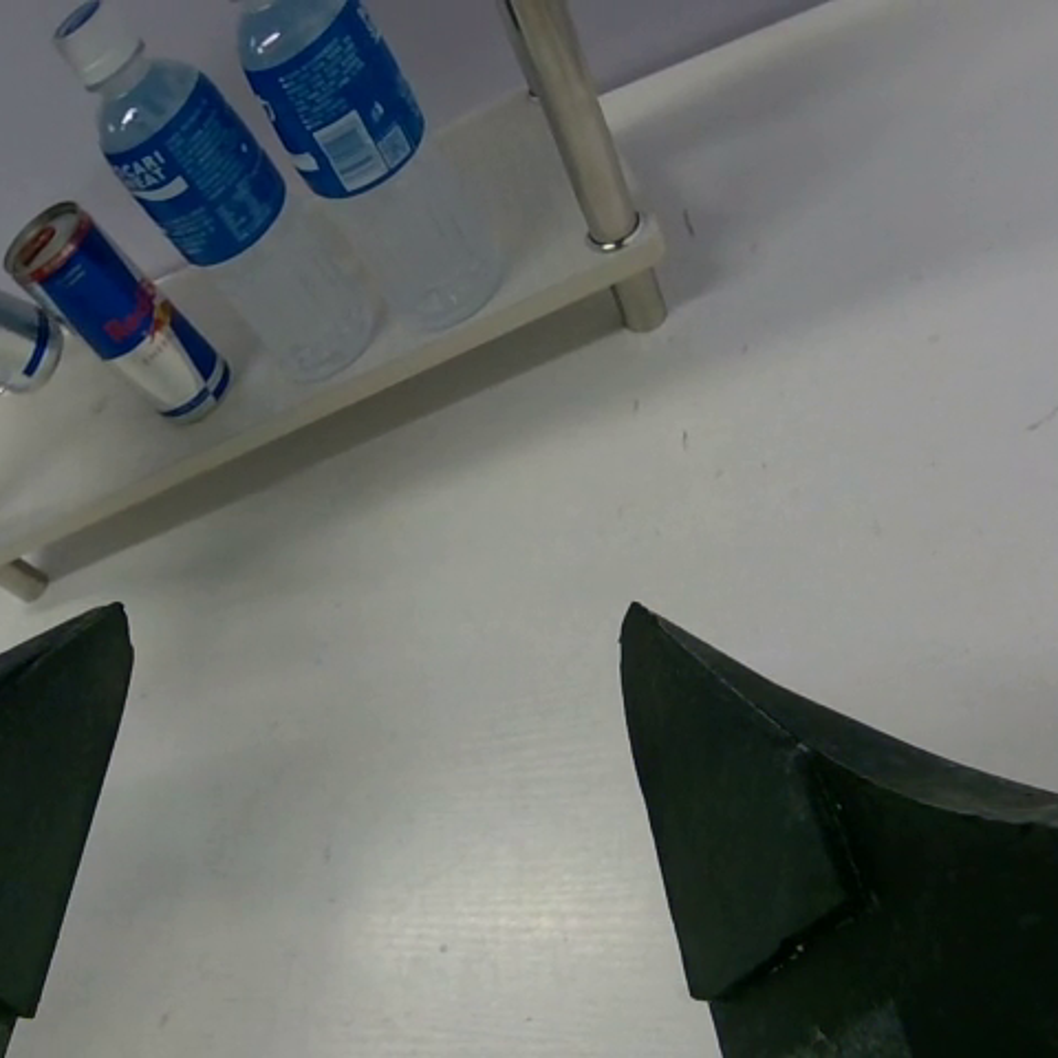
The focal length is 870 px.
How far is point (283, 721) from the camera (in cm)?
46.6
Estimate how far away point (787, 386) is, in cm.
43.1
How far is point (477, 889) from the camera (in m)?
0.37
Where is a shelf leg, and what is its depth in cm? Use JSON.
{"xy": [543, 34], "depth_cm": 35.8}
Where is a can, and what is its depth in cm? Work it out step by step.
Position in the image: (62, 258)
Endpoints: (29, 224), (213, 408)
Apparent size = √((213 - 29)² + (408 - 224)²) = 260 px
Actual size ≈ 13.9 cm
Distance = focal length × actual size / apparent size = 870 × 13.9 / 260 = 46.5 cm
